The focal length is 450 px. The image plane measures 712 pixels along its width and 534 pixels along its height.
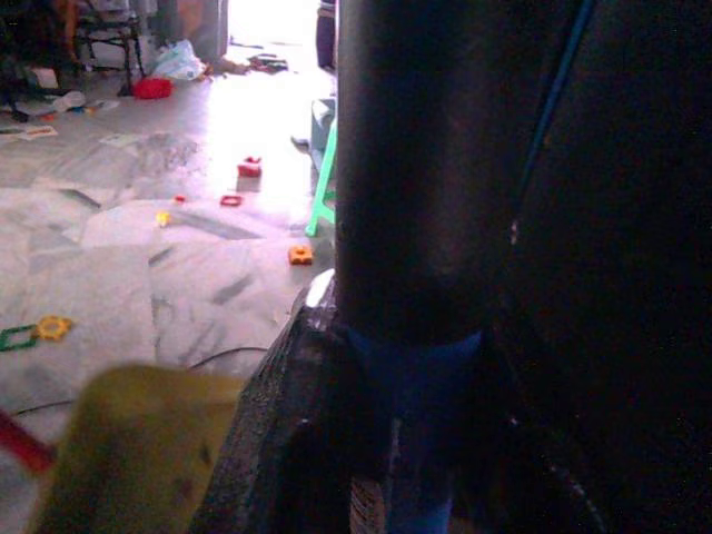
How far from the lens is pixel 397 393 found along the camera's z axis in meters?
0.067

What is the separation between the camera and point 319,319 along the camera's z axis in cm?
7.0

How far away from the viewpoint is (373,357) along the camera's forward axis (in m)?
0.066

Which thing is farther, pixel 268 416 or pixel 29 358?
pixel 29 358

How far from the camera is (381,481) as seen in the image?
0.252 ft

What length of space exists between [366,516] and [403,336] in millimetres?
41

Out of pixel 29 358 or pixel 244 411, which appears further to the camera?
pixel 29 358

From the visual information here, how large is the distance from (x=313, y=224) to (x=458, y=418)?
145.9 cm

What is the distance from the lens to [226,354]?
1.080 metres

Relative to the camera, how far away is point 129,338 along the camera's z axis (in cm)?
108.7

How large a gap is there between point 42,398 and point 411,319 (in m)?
1.116

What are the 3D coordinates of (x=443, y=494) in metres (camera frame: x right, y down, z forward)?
(0.015, 0.041, 0.079)

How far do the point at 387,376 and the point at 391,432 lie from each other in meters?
0.011

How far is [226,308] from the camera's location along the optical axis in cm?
120.8

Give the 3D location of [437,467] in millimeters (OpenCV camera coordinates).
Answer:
(14, 34, 76)

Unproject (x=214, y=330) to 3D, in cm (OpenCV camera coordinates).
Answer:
(-35.6, 17.0, 113.9)

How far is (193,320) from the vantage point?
3.804 feet

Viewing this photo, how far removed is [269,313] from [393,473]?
116.8cm

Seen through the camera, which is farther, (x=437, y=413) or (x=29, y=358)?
(x=29, y=358)

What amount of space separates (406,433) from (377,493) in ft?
0.052

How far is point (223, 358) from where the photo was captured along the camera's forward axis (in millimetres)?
1070
